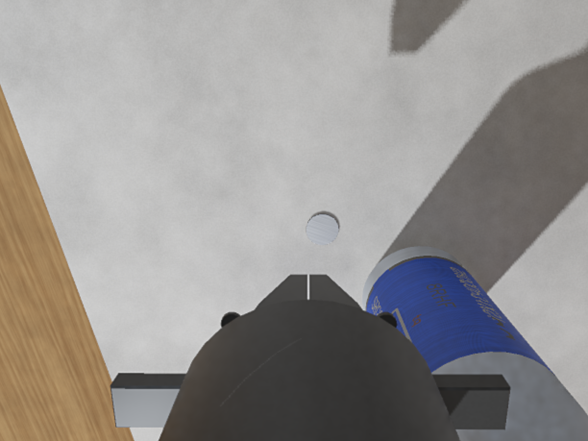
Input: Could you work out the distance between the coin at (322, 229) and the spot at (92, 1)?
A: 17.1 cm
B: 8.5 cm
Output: A: 17.1 cm
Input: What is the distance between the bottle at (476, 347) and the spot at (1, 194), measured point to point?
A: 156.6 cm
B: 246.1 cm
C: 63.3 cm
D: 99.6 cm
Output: D: 99.6 cm
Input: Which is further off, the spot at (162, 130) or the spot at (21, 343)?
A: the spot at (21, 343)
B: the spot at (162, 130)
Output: A: the spot at (21, 343)
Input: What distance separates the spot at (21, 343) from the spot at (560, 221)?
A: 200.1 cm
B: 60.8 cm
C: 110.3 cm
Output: C: 110.3 cm
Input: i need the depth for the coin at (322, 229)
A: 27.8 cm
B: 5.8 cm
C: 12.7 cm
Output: A: 27.8 cm
